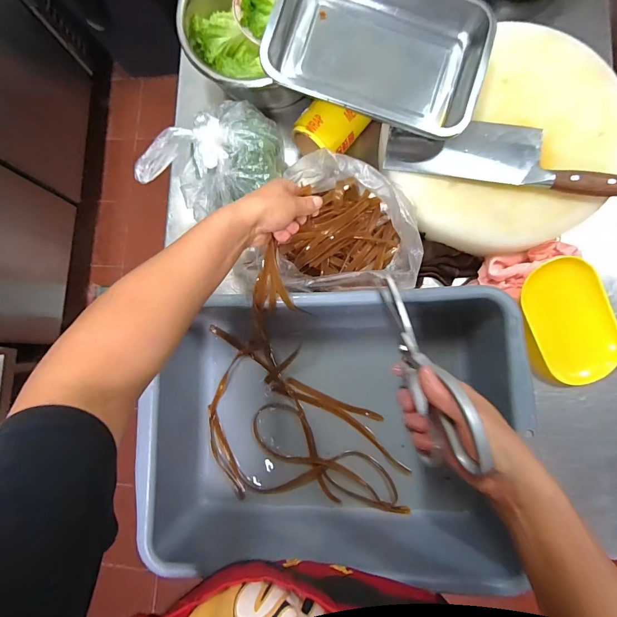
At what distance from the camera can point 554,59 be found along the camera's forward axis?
0.54 meters

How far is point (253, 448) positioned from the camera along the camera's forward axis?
1.872ft

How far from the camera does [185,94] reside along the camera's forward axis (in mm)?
676

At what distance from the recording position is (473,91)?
1.614 feet

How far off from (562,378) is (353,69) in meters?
0.57

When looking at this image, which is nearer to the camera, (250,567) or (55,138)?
(250,567)

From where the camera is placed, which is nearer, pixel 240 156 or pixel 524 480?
pixel 524 480

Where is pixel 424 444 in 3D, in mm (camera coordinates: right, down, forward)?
(114, 134, 343)

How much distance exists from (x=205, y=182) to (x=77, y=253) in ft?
4.11

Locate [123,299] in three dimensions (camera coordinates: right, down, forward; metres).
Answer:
(-0.158, -0.008, 0.296)

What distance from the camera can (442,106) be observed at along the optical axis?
0.53 metres

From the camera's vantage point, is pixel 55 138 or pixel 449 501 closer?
pixel 449 501

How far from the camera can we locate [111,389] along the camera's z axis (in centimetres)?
27.4

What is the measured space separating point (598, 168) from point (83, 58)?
1655mm

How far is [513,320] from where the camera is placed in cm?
43.0

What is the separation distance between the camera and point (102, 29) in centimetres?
119.9

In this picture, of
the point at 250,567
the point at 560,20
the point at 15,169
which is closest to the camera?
the point at 250,567

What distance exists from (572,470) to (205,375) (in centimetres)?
61.3

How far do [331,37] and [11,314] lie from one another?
1.18 m

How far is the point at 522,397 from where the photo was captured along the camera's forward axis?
42.0 cm

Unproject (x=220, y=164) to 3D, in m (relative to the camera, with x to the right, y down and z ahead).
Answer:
(-0.122, -0.199, 0.480)

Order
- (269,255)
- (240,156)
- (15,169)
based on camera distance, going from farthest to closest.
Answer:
(15,169)
(240,156)
(269,255)

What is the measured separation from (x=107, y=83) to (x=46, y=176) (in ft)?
1.86
